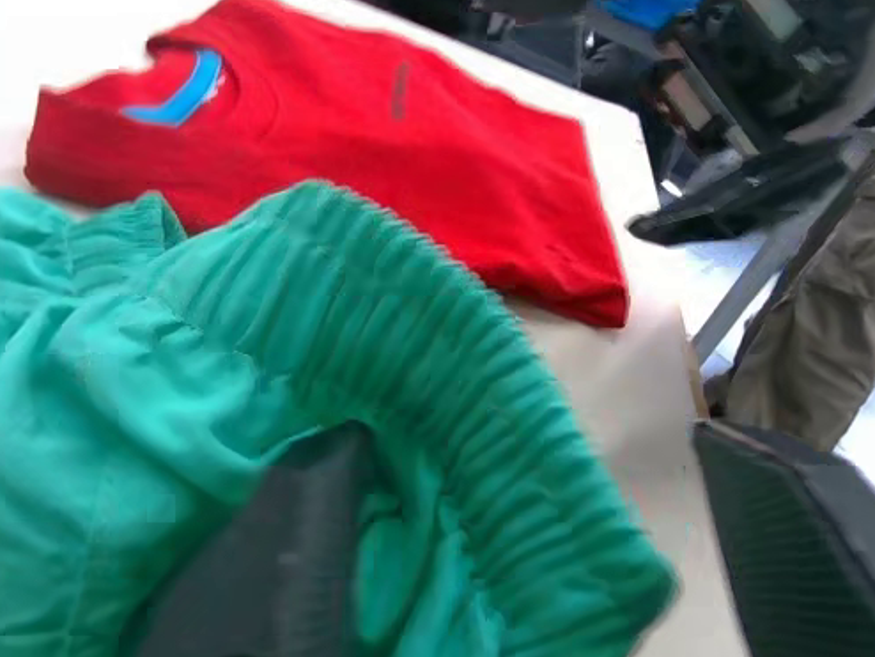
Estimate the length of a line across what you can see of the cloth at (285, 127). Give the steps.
Physical span ≈ 22.9 cm
Edges: (91, 82), (599, 200)
Span in pixels = √((599 − 91)² + (200 − 82)²) = 522 px
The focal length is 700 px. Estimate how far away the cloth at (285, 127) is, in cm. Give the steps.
Distance from the camera = focal length × physical span / span in pixels = 700 × 22.9 / 522 = 30.7 cm
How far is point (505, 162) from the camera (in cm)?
33.3
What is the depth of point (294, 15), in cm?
37.3
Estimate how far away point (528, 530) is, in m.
0.09
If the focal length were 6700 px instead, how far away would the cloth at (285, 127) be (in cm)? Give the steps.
Distance from the camera = focal length × physical span / span in pixels = 6700 × 22.9 / 522 = 293.9 cm
